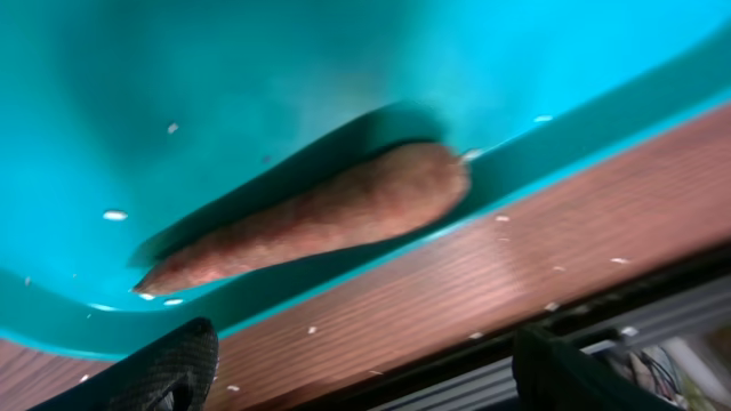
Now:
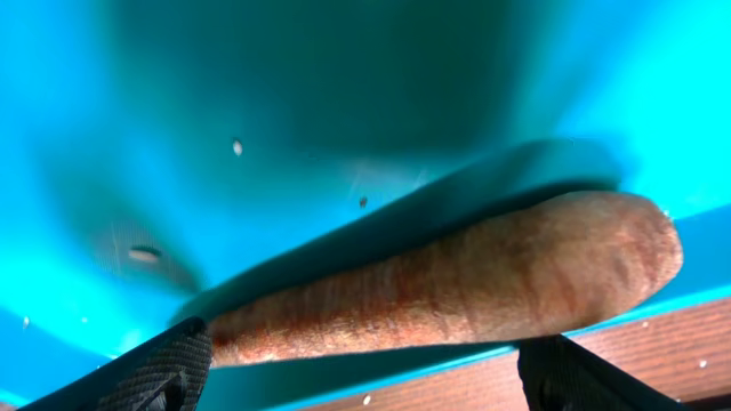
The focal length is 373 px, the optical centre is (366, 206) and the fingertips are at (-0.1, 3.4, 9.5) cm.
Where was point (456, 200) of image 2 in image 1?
[332, 154]
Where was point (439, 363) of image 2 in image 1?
[342, 273]
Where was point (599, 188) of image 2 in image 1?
[423, 141]
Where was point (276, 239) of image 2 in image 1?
[205, 188]
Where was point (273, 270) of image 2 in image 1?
[210, 214]
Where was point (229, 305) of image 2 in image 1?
[178, 241]
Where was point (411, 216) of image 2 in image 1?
[303, 167]
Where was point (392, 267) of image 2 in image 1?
[291, 202]
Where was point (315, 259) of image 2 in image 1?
[241, 204]
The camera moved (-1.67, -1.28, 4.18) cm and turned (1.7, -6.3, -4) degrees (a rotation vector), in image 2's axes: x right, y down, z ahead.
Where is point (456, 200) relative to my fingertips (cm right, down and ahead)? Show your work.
Same point in image 1: (332, 154)
Lens distortion: small
With the camera's turn undone = (332, 154) rotated by (-1.7, 6.3, 4) degrees = (376, 165)
Disparity in x = 376 − 456 = -80 px
Pixels from centre = 376 − 366 = 10 px
Depth = (focal length × move right − pixels from centre × move ahead) ÷ disparity = (373 × (-1.67) − 10 × 4.18) ÷ (-80) = (-622.91 − 41.8) ÷ (-80) = -664.71 ÷ (-80) = 8.3 cm
Right of the camera = (x − centre x) × depth ÷ focal length = (456 − 366) × 8.3 ÷ 373 = 2.0 cm
Down from the camera = (y − centre y) × depth ÷ focal length = (200 − 206) × 8.3 ÷ 373 = -0.1 cm
Offset = (right, down, depth) − fingertips = (2.0, -0.1, 8.3) − (-0.1, 3.4, 9.5) = (2.1, -3.5, -1.2) cm
Between the fingers? no
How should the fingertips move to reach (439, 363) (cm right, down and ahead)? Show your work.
Same point in image 1: (342, 273)
Lens distortion: small
With the camera's turn undone = (342, 273) rotated by (-1.7, 6.3, 4) degrees = (378, 284)
Disparity in y = 284 − 363 = -79 px
Pixels from centre = 284 − 206 = 78 px
Depth = (focal length × move down − pixels from centre × move ahead) ÷ disparity = (373 × (-1.28) − 78 × 4.18) ÷ (-79) = (-477.44 − 326.04) ÷ (-79) = -803.48 ÷ (-79) = 10.2 cm
Right of the camera = (x − centre x) × depth ÷ focal length = (439 − 366) × 10.2 ÷ 373 = 2.0 cm
Down from the camera = (y − centre y) × depth ÷ focal length = (363 − 206) × 10.2 ÷ 373 = 4.3 cm
Offset = (right, down, depth) − fingertips = (2.0, 4.3, 10.2) − (-0.1, 3.4, 9.5) = (2.1, 0.9, 0.7) cm
Between the fingers? maybe
